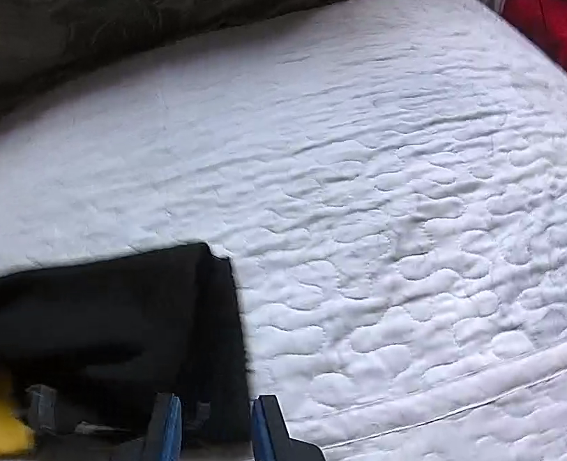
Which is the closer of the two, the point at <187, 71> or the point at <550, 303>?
the point at <550, 303>
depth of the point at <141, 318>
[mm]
about 199 mm
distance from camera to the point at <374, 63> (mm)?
about 352 mm
